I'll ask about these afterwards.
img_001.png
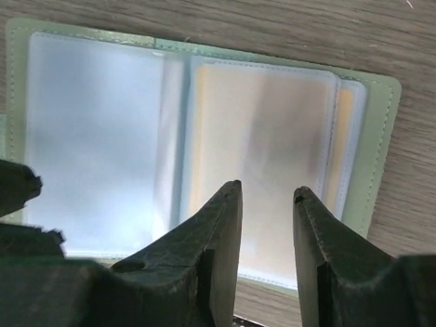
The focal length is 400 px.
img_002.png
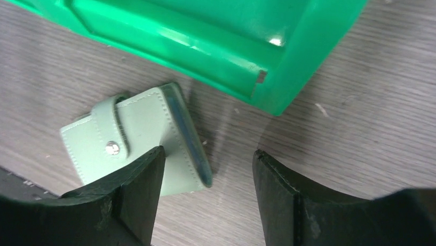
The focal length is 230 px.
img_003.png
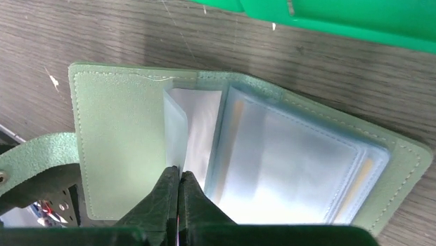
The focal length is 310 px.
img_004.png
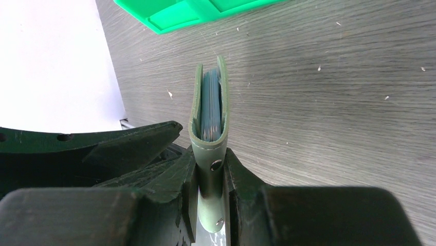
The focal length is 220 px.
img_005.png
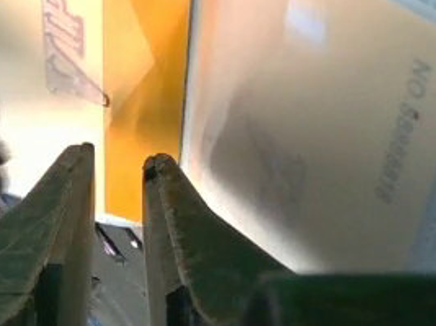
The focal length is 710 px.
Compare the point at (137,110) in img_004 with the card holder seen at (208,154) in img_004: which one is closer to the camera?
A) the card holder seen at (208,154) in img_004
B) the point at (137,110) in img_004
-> A) the card holder seen at (208,154) in img_004
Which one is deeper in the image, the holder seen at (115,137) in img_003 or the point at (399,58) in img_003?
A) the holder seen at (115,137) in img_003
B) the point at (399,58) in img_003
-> A) the holder seen at (115,137) in img_003
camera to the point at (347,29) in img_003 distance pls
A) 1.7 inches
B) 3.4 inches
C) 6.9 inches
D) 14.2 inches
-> B) 3.4 inches
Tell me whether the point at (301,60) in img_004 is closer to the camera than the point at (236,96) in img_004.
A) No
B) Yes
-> B) Yes
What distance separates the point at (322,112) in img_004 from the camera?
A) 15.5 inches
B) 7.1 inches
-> B) 7.1 inches
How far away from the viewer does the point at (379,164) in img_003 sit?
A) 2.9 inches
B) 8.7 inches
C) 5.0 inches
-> C) 5.0 inches
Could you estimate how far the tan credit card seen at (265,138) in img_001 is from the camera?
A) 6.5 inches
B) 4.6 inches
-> A) 6.5 inches
